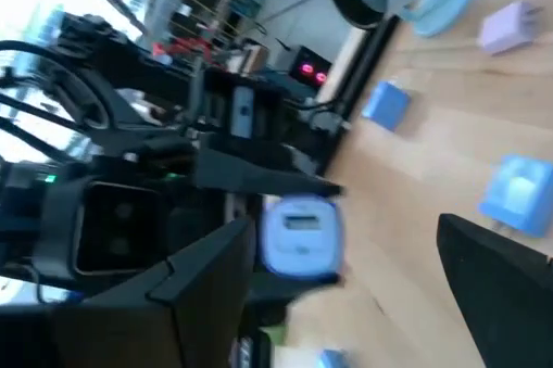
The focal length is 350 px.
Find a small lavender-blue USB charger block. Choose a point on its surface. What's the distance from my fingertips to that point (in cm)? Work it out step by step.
Where the fingertips would meet: pixel (351, 231), depth ≈ 10.9 cm
Small lavender-blue USB charger block: pixel (527, 190), depth ≈ 27.2 cm
Forward = object depth - fingertip depth = 27.2 - 10.9 = 16.3 cm
Right of the fingertips ≈ 15.2 cm
Down from the fingertips ≈ -0.4 cm
Distance = sqrt(forward^2 + right^2 + down^2) = sqrt(16.3^2 + 15.2^2 + (-0.4)^2) = 22.3 cm
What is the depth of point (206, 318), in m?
0.07
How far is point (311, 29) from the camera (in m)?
4.11
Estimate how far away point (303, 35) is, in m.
4.29
